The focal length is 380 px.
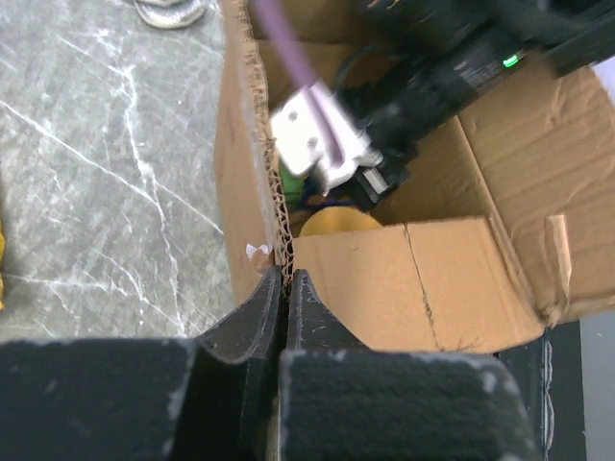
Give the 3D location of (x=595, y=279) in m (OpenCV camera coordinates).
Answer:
(0.188, 0.030, 0.242)

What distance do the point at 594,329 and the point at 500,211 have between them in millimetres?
328

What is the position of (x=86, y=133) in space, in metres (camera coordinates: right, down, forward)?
(-0.254, -0.116, 0.432)

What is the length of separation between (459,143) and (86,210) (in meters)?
0.383

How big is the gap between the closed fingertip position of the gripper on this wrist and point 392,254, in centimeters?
11.9

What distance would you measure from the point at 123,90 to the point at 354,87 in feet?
1.068

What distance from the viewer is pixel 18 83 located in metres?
0.435

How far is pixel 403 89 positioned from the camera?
251 millimetres

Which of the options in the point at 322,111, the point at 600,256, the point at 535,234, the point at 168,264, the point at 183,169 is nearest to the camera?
the point at 322,111

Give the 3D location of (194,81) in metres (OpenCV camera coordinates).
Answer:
(-0.146, -0.199, 0.491)

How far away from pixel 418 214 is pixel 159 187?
0.942 ft

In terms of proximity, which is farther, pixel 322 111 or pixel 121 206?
pixel 121 206

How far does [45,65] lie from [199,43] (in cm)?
19.0

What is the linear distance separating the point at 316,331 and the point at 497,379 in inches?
2.17

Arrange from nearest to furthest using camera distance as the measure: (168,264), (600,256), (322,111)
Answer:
(322,111), (600,256), (168,264)

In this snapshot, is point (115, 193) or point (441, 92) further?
point (115, 193)

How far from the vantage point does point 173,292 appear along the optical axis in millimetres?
391

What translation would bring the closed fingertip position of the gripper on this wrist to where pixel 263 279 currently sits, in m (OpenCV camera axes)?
(-0.008, -0.002, -0.023)

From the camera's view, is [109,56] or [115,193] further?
[109,56]

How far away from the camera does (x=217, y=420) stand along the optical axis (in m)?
0.048

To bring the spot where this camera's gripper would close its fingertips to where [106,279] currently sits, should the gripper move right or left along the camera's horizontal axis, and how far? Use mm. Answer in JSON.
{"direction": "left", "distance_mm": 198}

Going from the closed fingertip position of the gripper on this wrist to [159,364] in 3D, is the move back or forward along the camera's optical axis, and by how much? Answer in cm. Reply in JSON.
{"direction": "back", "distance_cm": 11.6}

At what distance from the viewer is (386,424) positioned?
0.030 meters

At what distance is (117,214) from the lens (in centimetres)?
40.7

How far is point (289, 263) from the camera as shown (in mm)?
139

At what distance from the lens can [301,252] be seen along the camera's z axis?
0.231 m

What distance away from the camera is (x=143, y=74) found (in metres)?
0.477
